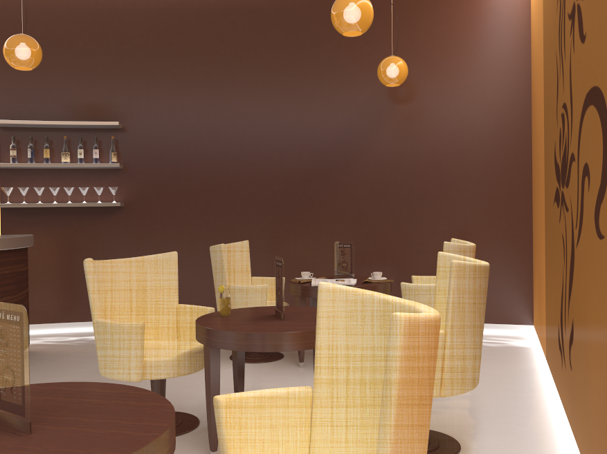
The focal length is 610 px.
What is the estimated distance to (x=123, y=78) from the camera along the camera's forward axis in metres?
6.78

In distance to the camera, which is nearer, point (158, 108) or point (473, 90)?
point (473, 90)

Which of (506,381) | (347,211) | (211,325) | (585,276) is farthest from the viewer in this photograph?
(347,211)

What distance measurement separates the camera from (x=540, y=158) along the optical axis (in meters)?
5.06

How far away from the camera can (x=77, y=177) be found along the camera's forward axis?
6.73m

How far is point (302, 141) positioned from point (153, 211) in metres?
1.83

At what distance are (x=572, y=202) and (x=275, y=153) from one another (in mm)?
4098

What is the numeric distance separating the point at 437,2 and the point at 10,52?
4149 mm

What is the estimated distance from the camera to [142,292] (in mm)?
3923

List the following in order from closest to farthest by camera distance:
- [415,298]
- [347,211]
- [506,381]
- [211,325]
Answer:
[211,325] < [506,381] < [415,298] < [347,211]

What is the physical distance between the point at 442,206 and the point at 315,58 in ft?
6.96

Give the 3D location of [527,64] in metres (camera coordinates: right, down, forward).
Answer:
(2.25, -1.63, 6.17)

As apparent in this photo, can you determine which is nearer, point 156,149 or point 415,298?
point 415,298

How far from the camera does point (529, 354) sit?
5.35 m

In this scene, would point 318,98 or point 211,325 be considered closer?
point 211,325

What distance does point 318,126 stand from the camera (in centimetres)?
671

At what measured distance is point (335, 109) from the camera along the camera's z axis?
667 cm

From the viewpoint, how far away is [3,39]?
6.54 meters

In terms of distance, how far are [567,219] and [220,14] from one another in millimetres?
4811

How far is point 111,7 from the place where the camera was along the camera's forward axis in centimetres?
676

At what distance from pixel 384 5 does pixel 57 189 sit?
4.01 meters

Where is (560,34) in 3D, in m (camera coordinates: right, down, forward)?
(1.48, -1.11, 3.55)

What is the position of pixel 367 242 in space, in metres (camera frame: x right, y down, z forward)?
(0.69, 0.17, 6.63)
